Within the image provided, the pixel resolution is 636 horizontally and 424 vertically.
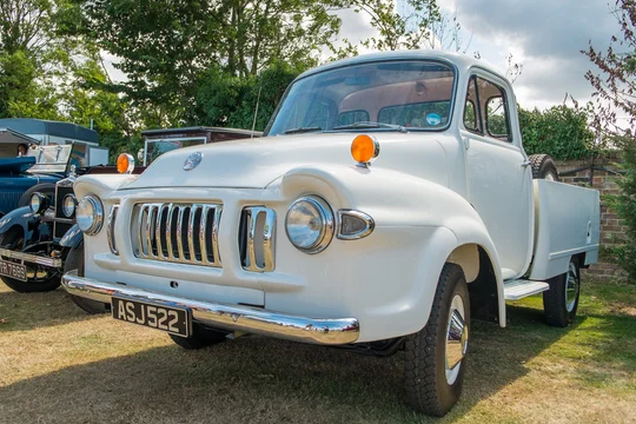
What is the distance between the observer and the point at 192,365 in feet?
12.2

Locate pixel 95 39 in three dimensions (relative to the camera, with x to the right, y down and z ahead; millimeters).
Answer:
(-6063, -4711, 15332)

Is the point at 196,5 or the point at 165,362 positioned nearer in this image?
the point at 165,362

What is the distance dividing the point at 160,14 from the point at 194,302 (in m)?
14.1

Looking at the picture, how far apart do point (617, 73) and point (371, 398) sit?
596 centimetres

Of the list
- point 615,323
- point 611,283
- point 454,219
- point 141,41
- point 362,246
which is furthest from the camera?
point 141,41

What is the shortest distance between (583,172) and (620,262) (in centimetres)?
316

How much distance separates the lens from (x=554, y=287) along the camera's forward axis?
5042mm

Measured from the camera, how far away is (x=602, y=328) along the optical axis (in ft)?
17.1

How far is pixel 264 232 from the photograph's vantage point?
2398 mm

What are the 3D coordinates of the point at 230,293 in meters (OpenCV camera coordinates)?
(-0.39, 0.36, 2.49)

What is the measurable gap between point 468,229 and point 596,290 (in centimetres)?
547

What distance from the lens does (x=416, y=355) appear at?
105 inches

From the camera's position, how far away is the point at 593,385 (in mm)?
3501

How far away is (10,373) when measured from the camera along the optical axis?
139 inches

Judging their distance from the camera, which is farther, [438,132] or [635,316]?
[635,316]

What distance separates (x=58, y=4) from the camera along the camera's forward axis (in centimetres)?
2626

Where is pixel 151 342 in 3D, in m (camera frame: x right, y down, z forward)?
(-1.28, 1.00, 4.28)

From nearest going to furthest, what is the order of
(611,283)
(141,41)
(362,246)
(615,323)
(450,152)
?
(362,246) < (450,152) < (615,323) < (611,283) < (141,41)

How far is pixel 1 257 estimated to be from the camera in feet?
18.6

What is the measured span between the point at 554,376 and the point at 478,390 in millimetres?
683

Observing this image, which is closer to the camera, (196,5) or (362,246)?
(362,246)

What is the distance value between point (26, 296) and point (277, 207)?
484 cm
